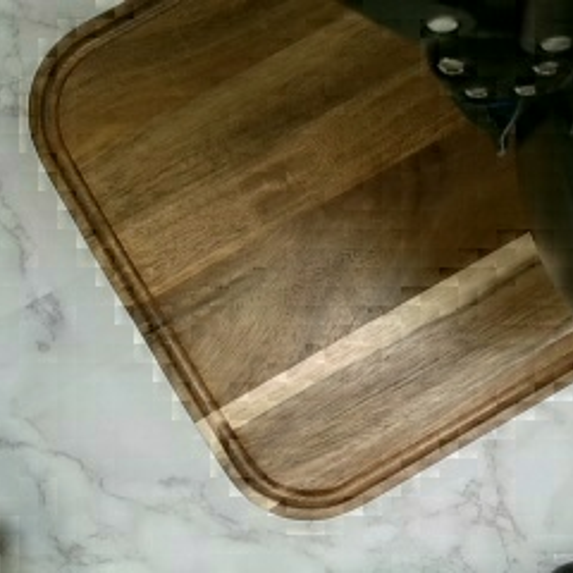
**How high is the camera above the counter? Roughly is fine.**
It's 44 cm up.

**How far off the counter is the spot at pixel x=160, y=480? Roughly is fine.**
Its height is 0 cm.

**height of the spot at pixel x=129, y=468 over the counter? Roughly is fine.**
Its height is 0 cm.

